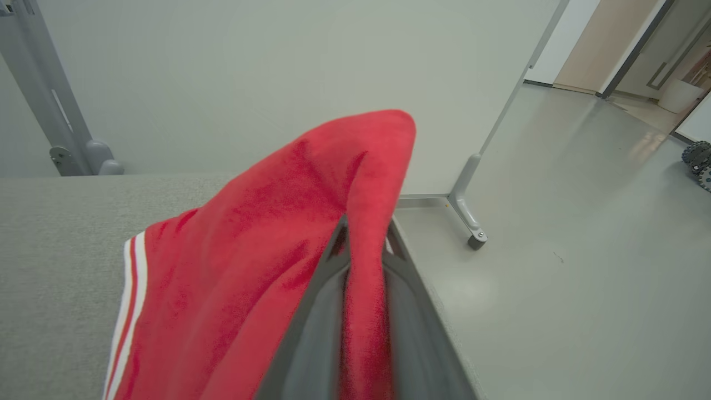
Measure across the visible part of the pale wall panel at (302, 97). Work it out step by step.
Actual size ≈ 98.2 cm
Endpoints: (75, 97), (508, 97)
Size in pixels = 508 - 75 = 433 px
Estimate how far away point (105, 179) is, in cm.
32.4
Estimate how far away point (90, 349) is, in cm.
18.1
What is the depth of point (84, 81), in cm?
47.1
